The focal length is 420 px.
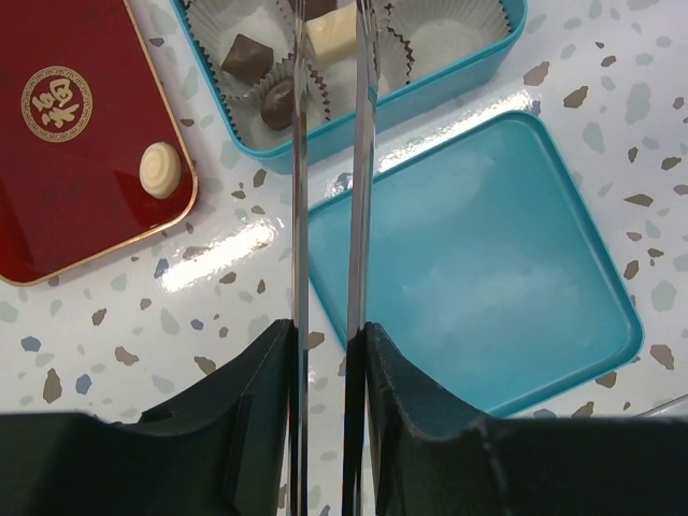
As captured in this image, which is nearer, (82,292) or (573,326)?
(573,326)

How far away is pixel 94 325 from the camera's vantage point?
31.3cm

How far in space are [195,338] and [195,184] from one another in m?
0.112

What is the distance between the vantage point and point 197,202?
0.997ft

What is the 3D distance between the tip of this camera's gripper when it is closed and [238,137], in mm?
157

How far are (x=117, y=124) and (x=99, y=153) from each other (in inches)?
1.00

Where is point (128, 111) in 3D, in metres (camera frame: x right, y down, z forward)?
(-0.162, -0.109, 0.302)

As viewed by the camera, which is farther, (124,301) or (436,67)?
(124,301)

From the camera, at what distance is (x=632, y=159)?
0.919ft

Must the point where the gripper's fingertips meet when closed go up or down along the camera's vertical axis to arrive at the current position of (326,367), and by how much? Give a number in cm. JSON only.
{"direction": "down", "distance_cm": 5.1}

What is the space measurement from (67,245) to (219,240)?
0.389ft

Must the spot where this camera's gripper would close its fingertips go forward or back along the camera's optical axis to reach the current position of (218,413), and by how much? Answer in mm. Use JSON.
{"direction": "back", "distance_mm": 79}

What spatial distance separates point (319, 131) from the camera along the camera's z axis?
0.790 ft

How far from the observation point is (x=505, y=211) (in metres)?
0.287

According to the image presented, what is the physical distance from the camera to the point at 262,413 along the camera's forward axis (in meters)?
0.086

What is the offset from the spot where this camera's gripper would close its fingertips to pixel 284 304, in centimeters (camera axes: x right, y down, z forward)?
(-4.0, 0.7, 15.4)

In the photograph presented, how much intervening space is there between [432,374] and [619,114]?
21.8cm

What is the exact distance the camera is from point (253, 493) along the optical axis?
0.078 metres

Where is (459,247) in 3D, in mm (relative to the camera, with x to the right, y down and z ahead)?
(75, -9, 290)

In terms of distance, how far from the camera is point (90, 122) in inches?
12.01

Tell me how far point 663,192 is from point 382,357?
0.908 feet

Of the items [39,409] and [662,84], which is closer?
[662,84]

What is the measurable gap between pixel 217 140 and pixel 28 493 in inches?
11.80

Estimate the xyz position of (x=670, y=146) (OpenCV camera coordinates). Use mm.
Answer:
(214, -77, 278)

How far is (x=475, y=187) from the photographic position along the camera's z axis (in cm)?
28.8
